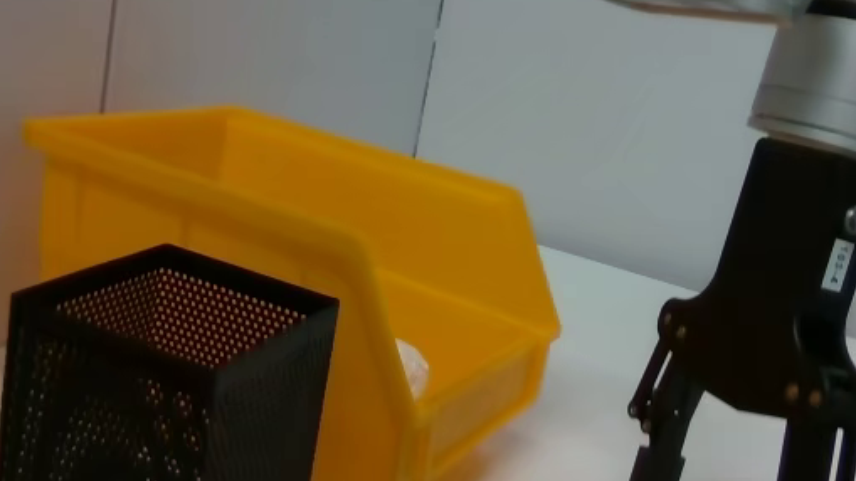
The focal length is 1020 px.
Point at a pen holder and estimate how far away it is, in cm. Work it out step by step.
Pixel: (158, 422)
Opposite edges: (3, 385), (320, 414)
Span in pixels = √((320 − 3)² + (414 − 385)²) = 318 px
Actual span ≈ 9.5 cm
Distance = focal length × actual span ÷ span in pixels = 1020 × 9.5 ÷ 318 = 30.5 cm
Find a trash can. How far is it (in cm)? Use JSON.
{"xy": [293, 239], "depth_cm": 38.9}
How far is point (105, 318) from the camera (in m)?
0.333
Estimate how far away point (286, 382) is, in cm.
30.9
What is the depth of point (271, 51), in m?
0.651
